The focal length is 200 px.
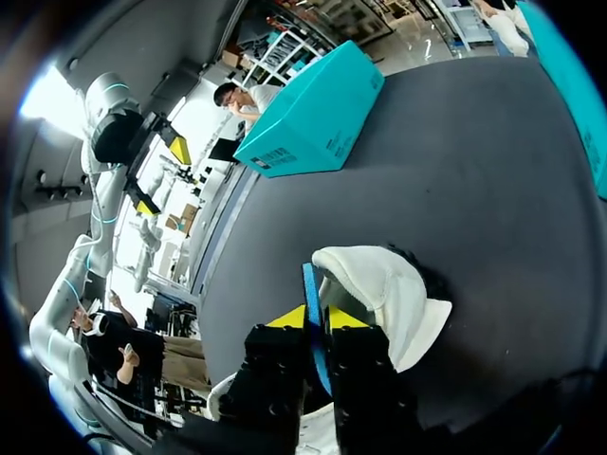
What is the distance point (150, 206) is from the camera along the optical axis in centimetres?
21.0

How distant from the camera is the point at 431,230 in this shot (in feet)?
0.609

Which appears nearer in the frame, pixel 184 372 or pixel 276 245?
pixel 276 245

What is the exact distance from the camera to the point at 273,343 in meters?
0.070

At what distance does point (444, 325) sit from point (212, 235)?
117.5 cm

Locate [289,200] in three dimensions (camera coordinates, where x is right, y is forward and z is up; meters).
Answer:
(-0.065, 0.444, 0.074)

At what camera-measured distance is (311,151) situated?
0.323 m

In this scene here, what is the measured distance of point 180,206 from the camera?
3.512 metres

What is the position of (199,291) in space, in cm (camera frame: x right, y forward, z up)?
(-73.4, 103.7, -36.0)

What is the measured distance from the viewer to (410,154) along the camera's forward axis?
0.242 m

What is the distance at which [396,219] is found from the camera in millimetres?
224

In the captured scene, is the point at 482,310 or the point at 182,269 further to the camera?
the point at 182,269

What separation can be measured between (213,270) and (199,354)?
32.70 inches

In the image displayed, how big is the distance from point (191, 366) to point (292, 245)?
1.246 meters

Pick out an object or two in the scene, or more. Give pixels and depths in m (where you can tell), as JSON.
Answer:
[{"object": "white heel collar", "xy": [379, 285], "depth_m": 0.104}, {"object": "thin blue strip", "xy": [310, 281]}]

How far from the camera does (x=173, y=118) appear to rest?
9.890ft

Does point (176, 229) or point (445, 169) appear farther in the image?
point (176, 229)

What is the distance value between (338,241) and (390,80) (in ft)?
1.369
